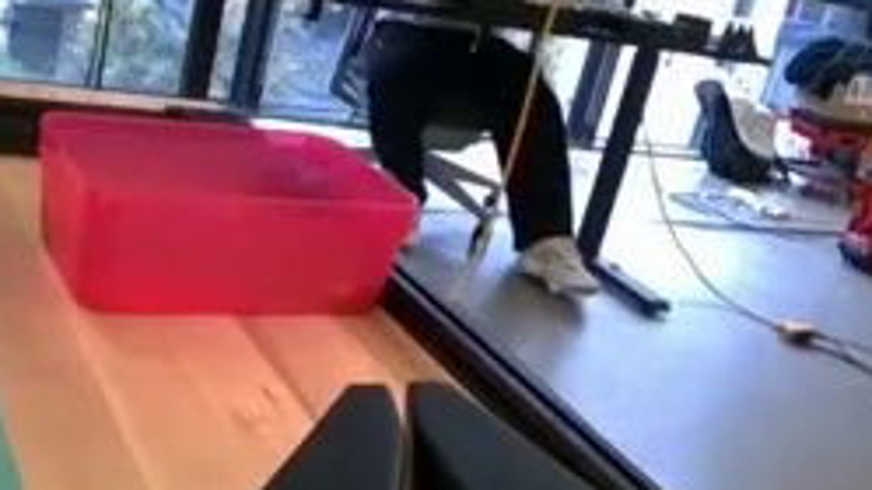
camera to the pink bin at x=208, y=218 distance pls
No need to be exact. about 56 cm
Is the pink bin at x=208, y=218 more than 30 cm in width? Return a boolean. false
